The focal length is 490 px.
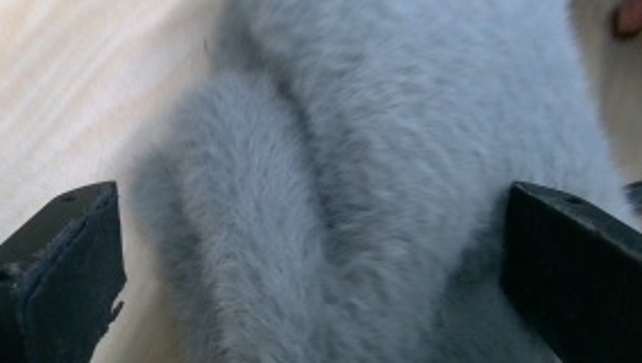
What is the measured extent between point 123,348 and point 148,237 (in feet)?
0.096

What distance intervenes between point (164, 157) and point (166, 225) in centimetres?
2.4

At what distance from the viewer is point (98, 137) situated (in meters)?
0.140

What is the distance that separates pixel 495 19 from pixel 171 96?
0.096 m

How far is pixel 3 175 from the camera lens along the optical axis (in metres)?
0.128

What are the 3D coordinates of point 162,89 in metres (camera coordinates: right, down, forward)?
(-0.050, -0.029, 0.151)

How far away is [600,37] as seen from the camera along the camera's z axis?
21.8 centimetres

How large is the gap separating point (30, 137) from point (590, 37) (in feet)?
0.713

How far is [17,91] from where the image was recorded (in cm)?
13.6

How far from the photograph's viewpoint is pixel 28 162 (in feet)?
0.429

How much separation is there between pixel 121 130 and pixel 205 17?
0.168ft

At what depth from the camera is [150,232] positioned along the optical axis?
127mm

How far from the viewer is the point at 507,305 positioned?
10.2cm

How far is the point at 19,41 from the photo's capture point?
14.2 centimetres

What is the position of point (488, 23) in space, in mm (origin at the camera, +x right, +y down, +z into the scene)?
(42, -40, 130)

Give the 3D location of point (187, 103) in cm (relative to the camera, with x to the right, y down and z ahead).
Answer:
(-4.2, -2.4, 14.9)

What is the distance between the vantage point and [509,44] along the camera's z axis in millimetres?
124
